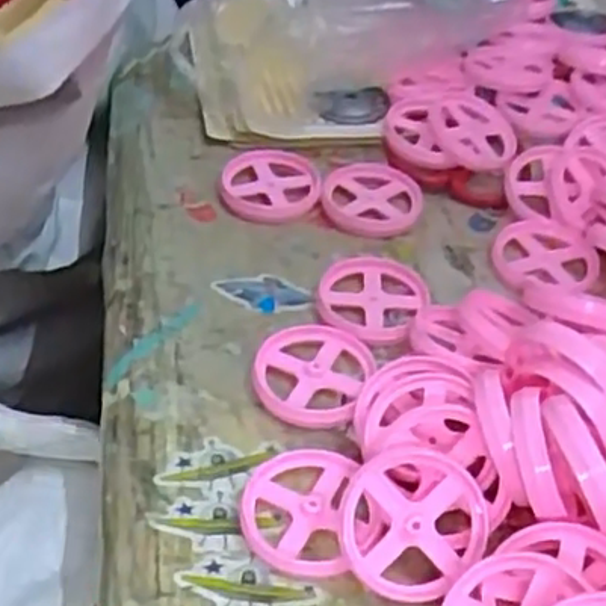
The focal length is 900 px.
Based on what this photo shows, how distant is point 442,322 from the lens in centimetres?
49.5

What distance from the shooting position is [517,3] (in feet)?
2.511

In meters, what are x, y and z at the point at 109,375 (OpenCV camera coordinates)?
(-0.103, 0.039, 0.476)

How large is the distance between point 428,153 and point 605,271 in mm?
142

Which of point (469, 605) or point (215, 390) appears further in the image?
point (215, 390)

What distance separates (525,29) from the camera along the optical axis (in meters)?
0.764

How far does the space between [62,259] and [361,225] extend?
0.214 m

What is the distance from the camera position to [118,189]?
2.002 ft

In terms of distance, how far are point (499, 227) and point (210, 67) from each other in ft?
0.775

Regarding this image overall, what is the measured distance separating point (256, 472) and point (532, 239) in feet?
0.849

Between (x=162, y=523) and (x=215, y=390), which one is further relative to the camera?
(x=215, y=390)

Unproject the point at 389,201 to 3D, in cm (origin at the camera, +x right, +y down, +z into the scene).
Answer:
(5.7, -6.7, 60.4)

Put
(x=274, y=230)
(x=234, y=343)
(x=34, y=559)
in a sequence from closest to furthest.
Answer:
(x=34, y=559) → (x=234, y=343) → (x=274, y=230)

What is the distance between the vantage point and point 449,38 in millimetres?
676

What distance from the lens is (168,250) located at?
1.818 feet

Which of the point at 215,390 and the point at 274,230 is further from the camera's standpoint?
the point at 274,230

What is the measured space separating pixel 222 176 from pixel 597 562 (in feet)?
1.159

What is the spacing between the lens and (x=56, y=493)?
0.479m

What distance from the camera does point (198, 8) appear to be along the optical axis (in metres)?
0.708

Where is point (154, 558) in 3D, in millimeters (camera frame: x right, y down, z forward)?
(-66, 114, 391)

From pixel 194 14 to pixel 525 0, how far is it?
278mm

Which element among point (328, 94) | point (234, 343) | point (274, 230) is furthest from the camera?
point (328, 94)

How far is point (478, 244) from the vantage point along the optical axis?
576mm
